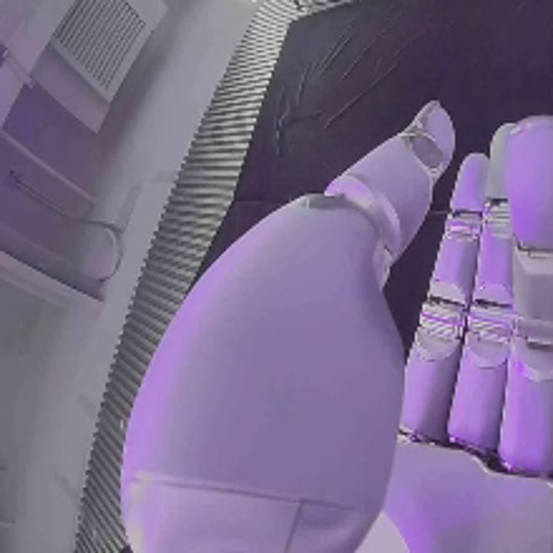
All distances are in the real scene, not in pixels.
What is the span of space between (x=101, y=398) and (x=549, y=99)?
1.929m

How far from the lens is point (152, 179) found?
5.709 feet

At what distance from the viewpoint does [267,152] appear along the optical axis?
1271 millimetres

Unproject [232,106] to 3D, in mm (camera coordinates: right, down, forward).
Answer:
(-231, -632, 1564)

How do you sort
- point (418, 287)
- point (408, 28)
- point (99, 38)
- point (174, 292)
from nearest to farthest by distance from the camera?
point (418, 287), point (408, 28), point (174, 292), point (99, 38)

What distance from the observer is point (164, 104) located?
191.5 cm

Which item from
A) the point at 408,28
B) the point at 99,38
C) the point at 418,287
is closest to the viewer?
the point at 418,287

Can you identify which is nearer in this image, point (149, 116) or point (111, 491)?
point (111, 491)

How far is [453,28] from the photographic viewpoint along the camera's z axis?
0.899 metres

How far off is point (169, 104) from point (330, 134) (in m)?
1.214

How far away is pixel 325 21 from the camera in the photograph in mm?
1361

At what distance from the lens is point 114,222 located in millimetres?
1795

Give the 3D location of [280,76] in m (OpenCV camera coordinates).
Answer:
(-0.011, -0.694, 1.409)

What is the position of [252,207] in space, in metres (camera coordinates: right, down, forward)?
(-0.087, -0.194, 1.218)

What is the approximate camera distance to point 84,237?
193.0 cm

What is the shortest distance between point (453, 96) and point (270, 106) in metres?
0.774

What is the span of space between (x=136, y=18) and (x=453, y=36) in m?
1.932

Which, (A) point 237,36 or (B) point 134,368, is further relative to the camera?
(A) point 237,36

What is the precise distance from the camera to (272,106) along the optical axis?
135.8 centimetres

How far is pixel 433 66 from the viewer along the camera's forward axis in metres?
0.906

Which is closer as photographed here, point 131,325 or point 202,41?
point 131,325

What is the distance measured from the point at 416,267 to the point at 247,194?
708 mm

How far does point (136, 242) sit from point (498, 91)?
5.259 ft
